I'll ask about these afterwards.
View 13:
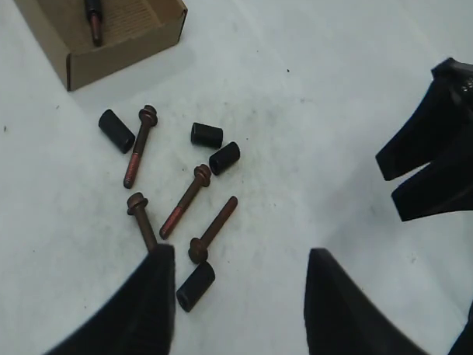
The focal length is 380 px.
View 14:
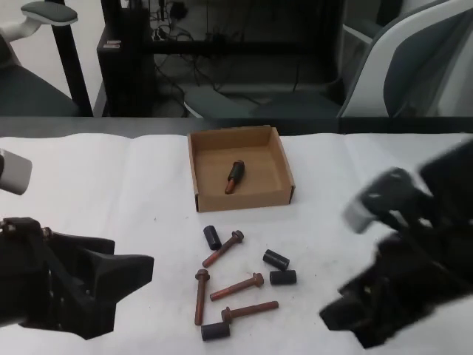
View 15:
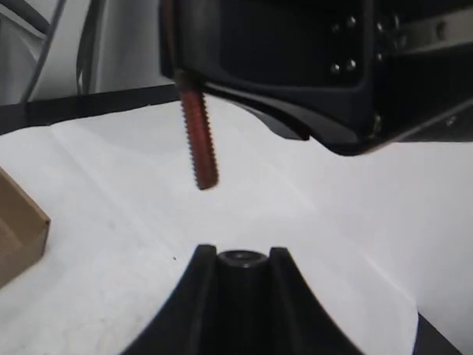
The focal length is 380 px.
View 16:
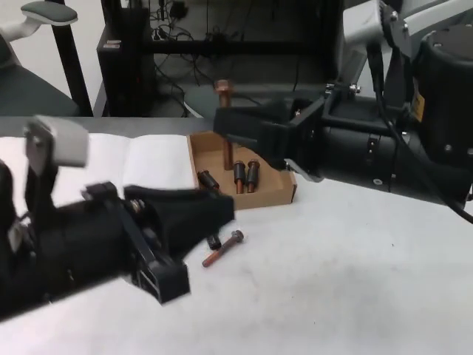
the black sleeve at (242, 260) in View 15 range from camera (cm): 10
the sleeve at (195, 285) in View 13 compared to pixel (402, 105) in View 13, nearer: sleeve at (195, 285) in View 13
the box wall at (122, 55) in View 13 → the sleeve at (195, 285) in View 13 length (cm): 20
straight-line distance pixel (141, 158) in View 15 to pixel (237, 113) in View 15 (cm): 19
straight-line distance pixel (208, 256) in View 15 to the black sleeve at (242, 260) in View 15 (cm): 1
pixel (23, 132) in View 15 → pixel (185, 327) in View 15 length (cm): 43
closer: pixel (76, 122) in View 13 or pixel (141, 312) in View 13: pixel (141, 312) in View 13
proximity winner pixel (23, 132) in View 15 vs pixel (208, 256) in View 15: pixel (208, 256) in View 15
